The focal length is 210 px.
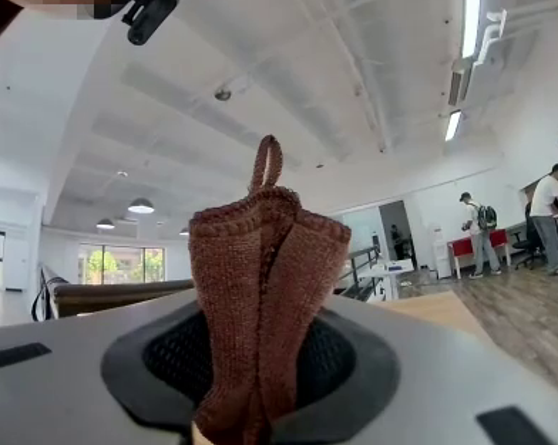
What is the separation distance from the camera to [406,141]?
17.617 ft

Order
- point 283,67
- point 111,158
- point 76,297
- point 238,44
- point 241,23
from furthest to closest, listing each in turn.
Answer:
point 111,158
point 283,67
point 238,44
point 241,23
point 76,297

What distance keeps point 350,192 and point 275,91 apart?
4360 mm

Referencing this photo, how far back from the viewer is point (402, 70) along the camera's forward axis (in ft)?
9.130

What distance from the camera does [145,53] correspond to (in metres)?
2.055

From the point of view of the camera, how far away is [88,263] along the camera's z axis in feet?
21.046

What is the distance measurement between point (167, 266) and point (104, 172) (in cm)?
481.3

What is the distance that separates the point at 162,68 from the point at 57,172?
7.179 ft

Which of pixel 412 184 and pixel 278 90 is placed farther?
pixel 412 184

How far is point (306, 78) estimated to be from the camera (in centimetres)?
295.8

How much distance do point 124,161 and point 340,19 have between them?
5629mm

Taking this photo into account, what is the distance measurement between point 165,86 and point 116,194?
537.6cm

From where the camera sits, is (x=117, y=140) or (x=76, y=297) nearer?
(x=76, y=297)

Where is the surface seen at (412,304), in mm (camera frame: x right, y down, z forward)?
(695, 449, 1053)

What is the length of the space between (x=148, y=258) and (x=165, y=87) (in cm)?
776.8

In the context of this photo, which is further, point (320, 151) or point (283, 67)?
point (320, 151)

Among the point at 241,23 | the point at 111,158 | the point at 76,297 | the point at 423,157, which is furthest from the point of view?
the point at 423,157

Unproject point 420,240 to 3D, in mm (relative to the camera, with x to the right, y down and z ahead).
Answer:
(4064, 643, 5806)

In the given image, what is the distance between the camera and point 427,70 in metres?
2.764

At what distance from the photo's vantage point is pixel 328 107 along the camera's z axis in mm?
3774

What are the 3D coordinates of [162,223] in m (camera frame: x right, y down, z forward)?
(-5.030, 0.195, 8.660)

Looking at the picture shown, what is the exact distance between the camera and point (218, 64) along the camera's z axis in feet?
8.292

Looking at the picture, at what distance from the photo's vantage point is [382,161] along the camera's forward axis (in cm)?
603.6
